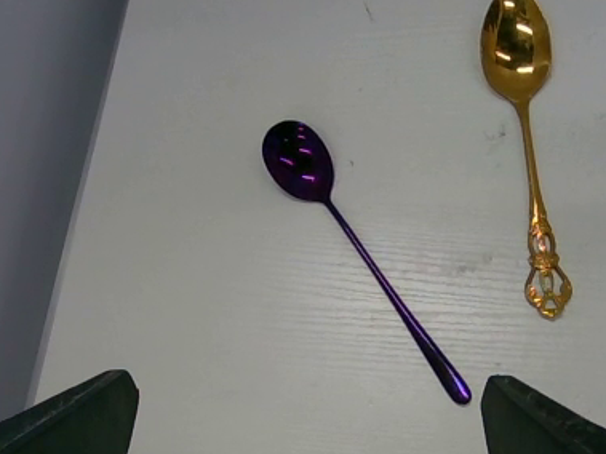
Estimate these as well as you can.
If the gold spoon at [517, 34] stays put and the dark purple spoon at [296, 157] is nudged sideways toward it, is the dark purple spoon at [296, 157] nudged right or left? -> Right
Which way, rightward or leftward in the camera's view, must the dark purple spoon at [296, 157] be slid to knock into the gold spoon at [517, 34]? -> Rightward
